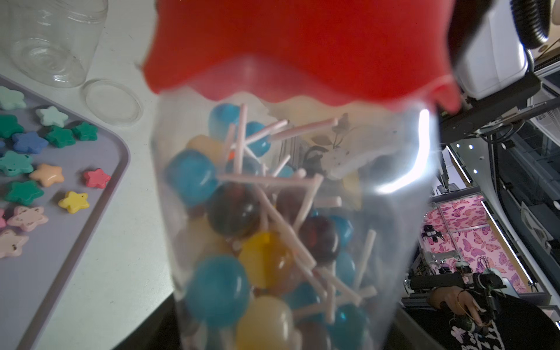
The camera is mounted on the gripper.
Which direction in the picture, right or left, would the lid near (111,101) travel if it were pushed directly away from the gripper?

Left

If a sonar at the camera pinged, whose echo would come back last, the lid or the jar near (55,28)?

The lid

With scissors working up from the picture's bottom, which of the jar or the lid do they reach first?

The lid

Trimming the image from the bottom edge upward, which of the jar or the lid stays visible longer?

The jar

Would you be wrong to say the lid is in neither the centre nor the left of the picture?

Yes

